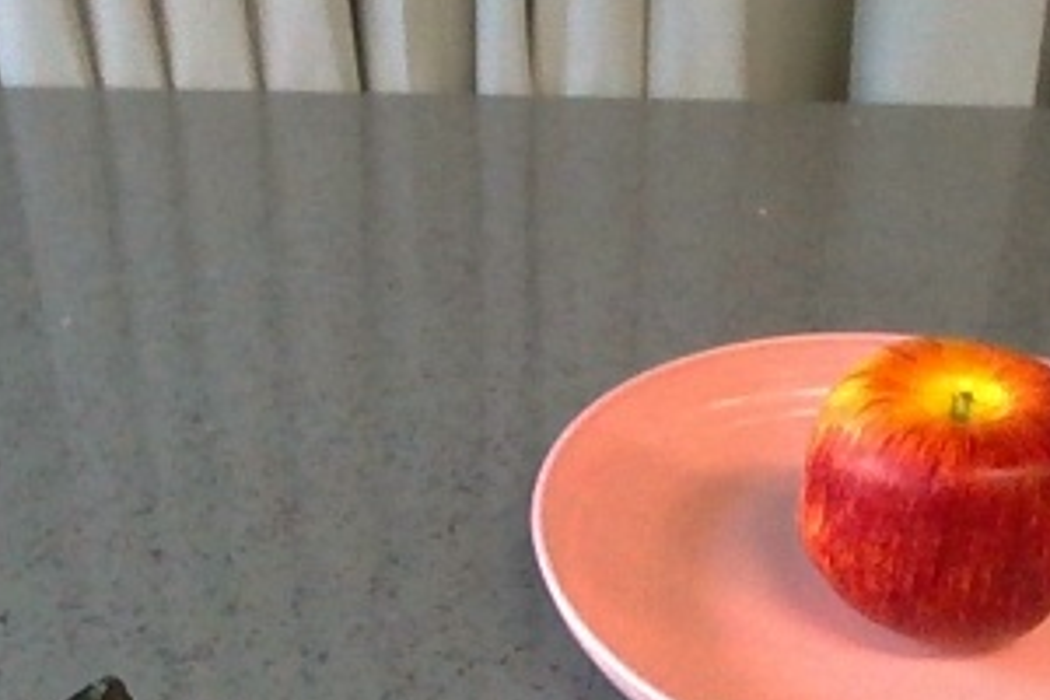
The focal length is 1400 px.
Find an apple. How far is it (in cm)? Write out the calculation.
Pixel: (957, 456)
Edges: (905, 635), (1001, 346)
Apparent size = sqrt((1001 - 905)^2 + (635 - 346)^2) = 305 px
Physical size ≈ 7.1 cm
Depth = focal length * physical size / apparent size = 1400 * 7.1 / 305 = 32.6 cm
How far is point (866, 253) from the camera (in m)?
0.579
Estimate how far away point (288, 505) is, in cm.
40.3
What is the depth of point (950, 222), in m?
0.613
